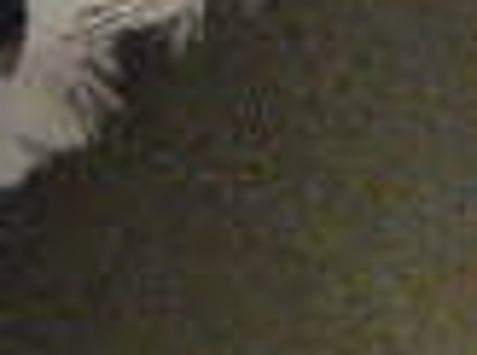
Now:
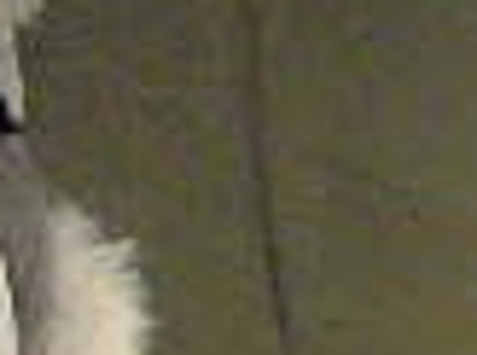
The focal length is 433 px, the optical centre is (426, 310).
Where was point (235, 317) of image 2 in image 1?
[438, 195]
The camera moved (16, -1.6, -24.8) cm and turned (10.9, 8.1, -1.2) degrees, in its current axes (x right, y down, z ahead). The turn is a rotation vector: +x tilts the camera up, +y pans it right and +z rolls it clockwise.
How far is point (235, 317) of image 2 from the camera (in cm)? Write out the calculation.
Same point in image 1: (438, 195)
Lens distortion: too large to triangulate
Depth by eye ≈ 37.7 cm
